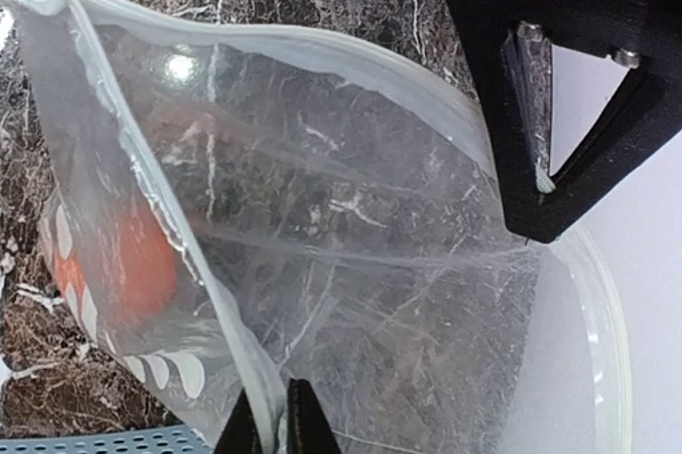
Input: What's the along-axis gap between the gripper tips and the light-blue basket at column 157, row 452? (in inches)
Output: Approx. 3.6 in.
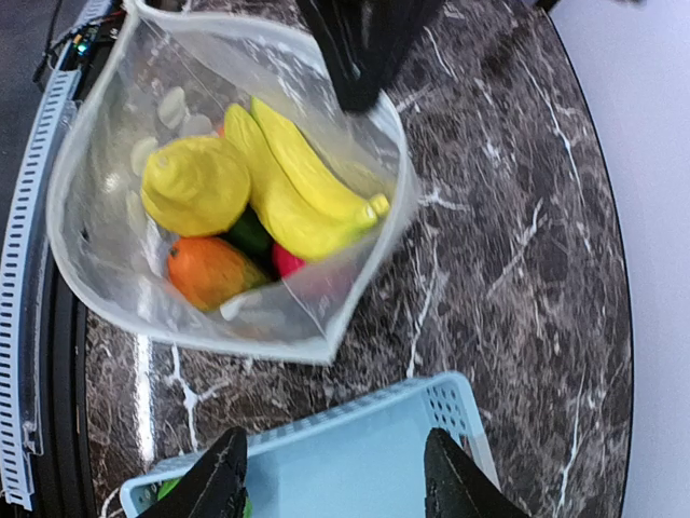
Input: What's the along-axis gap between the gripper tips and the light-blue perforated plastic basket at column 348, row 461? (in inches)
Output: Approx. 5.7 in.
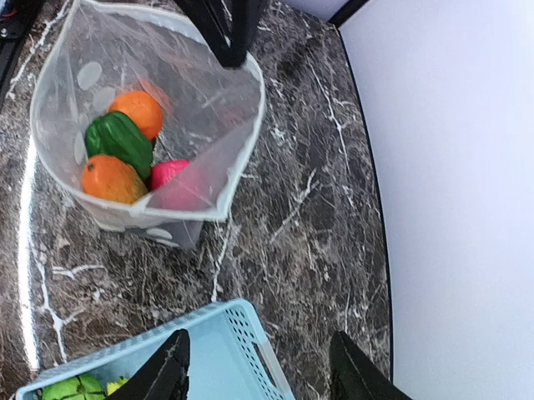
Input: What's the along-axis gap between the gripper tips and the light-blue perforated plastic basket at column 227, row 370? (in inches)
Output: Approx. 6.1 in.
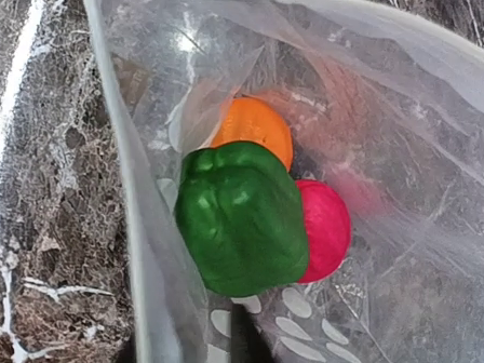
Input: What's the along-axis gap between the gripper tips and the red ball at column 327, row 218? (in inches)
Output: Approx. 4.9 in.
